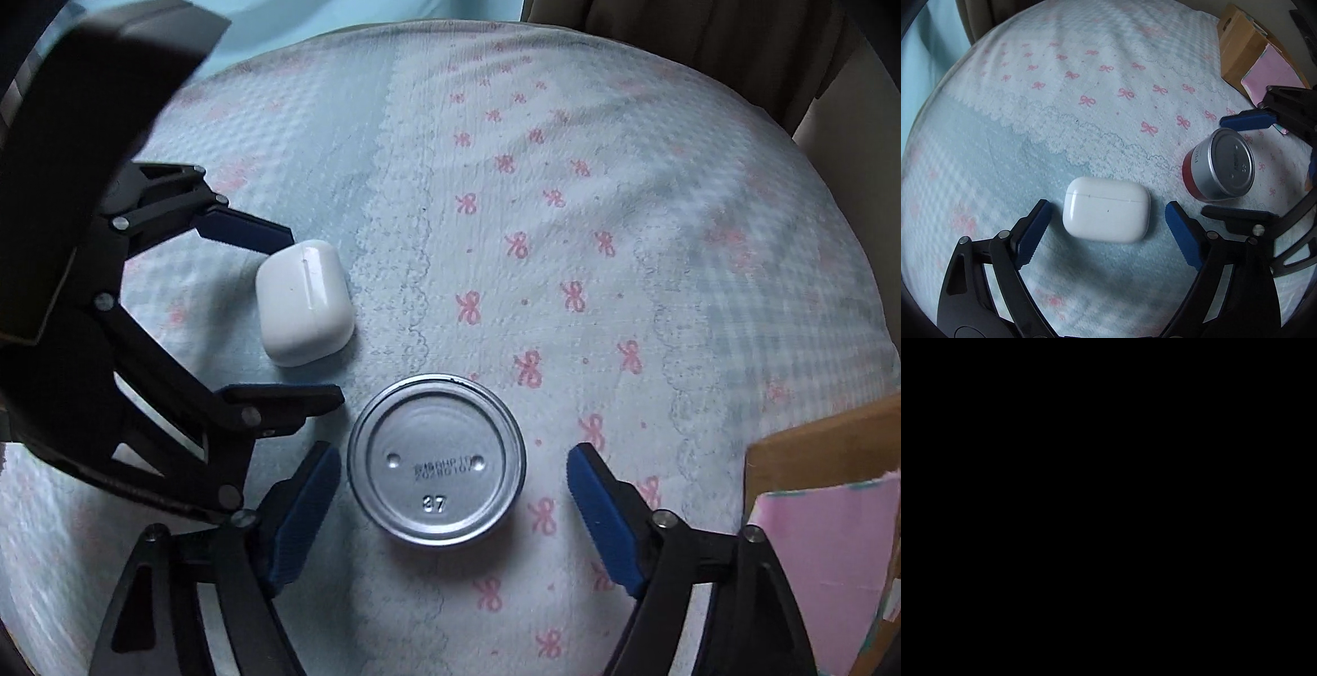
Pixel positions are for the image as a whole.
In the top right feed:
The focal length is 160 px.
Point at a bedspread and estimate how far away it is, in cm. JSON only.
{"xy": [1083, 108], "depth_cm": 13.6}
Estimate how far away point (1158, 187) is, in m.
0.12
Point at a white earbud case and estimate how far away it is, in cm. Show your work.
Location: (1106, 209)
Opposite edges: (1063, 205), (1150, 215)
Apparent size = √((1150 - 1063)² + (215 - 205)²) = 88 px
Real size ≈ 5.7 cm
Distance = focal length · real size / apparent size = 160 · 5.7 / 88 = 10.4 cm
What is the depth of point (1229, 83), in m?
0.16
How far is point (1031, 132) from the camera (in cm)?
12.8
